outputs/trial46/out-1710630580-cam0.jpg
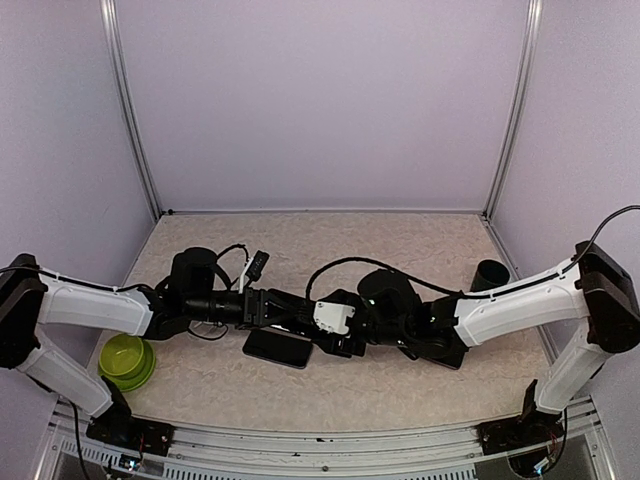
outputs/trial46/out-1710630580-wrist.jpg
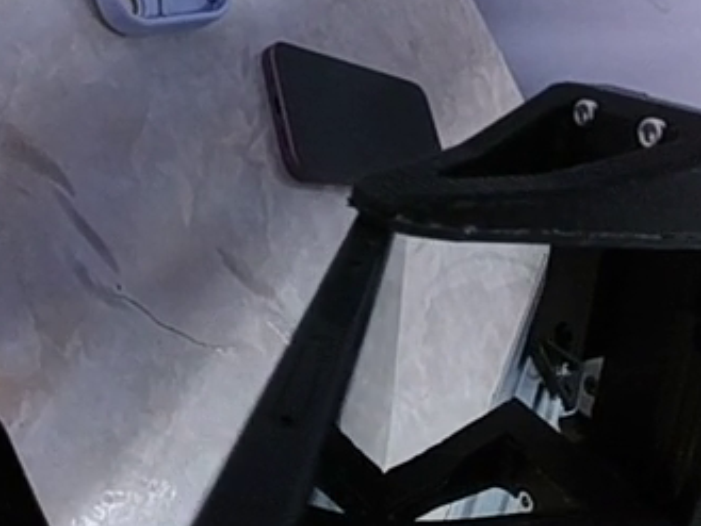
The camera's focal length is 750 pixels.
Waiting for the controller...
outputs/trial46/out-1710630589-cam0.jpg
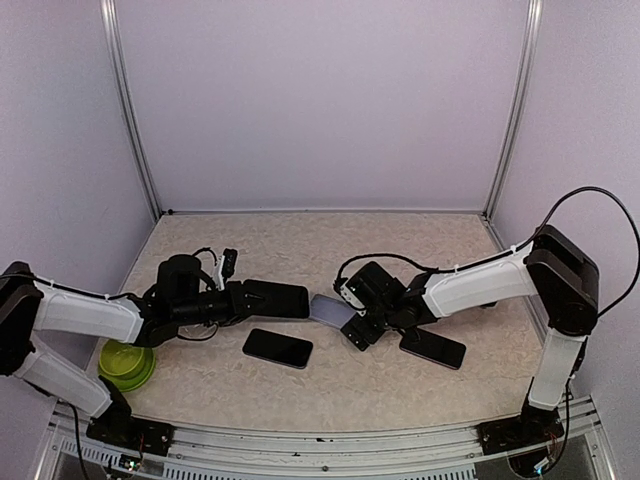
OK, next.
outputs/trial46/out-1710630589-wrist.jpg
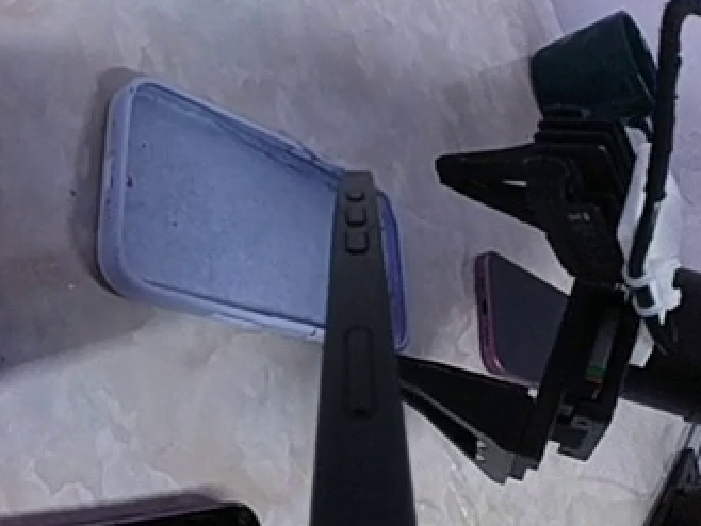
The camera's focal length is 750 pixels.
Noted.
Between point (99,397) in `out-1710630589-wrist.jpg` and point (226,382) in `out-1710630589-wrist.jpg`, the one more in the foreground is point (99,397) in `out-1710630589-wrist.jpg`.
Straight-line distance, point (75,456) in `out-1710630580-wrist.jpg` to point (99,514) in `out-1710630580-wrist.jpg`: 0.8 inches.
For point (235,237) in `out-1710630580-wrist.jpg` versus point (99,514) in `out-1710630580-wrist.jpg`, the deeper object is point (235,237) in `out-1710630580-wrist.jpg`.
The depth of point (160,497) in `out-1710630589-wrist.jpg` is 8.6 inches.
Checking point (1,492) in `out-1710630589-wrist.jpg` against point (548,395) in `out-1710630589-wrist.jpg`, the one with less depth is point (1,492) in `out-1710630589-wrist.jpg`.
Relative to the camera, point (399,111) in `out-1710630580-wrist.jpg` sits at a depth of 17.2 inches.
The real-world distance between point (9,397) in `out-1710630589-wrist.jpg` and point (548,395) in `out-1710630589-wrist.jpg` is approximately 6.8 inches.
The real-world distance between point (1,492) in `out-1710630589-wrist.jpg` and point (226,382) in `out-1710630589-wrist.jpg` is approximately 3.6 inches.
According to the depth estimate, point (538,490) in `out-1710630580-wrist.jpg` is 7.3 inches from the camera.
